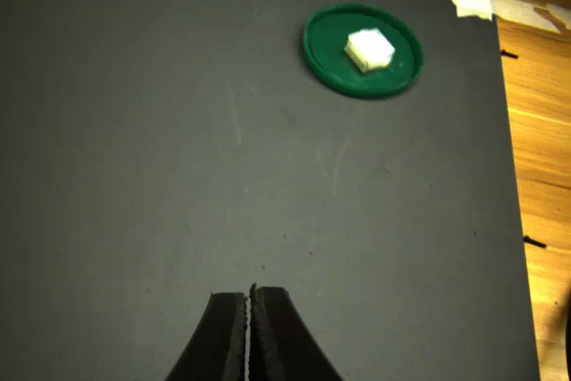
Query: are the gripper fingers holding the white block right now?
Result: No, the white block is sitting on the green dish, away from the fingers.
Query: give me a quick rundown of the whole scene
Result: A dark grey mat or board covers most of the view, with a green round dish near the top holding a small white block. Dark gripper fingers come in from the bottom edge, close together. Along the right side there's a strip of wood-grain surface, with some pale tape at the top right corner.
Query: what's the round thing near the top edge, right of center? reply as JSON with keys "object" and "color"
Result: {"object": "shallow round dish or lid", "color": "green"}
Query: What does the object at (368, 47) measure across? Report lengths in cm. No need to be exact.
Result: 3 cm
